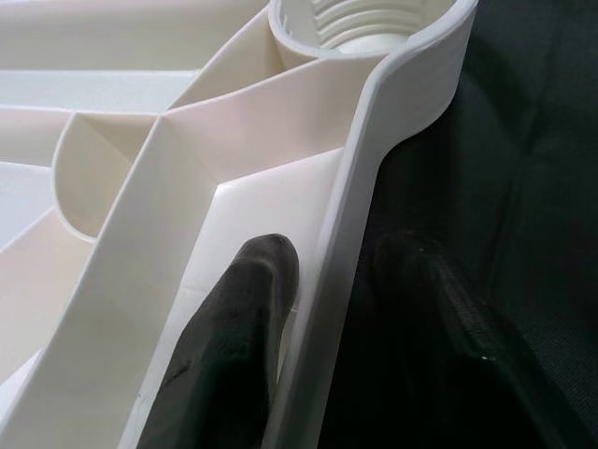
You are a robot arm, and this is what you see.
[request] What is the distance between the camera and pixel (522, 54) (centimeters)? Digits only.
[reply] 14.2
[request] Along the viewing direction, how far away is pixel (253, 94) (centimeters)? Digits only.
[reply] 12.3
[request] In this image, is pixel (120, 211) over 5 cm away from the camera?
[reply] Yep.
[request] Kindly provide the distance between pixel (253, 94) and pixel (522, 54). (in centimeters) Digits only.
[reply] 10.3
